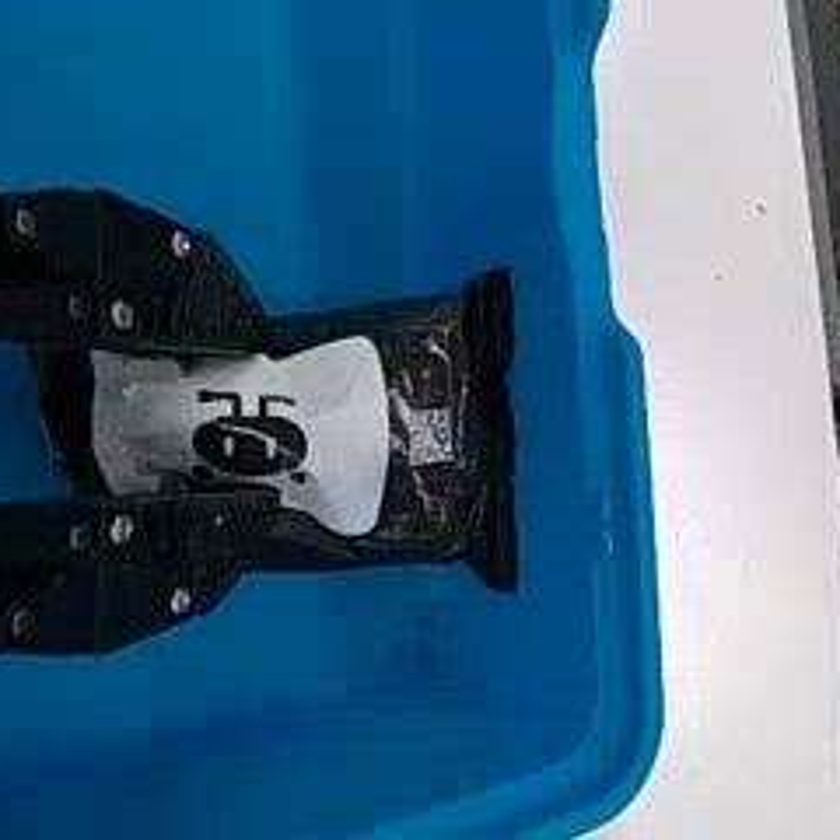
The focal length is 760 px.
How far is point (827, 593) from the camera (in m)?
0.329
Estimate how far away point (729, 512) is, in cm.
30.3
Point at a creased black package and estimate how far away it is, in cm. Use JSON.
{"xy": [355, 418], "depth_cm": 16.5}
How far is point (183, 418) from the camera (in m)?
0.159
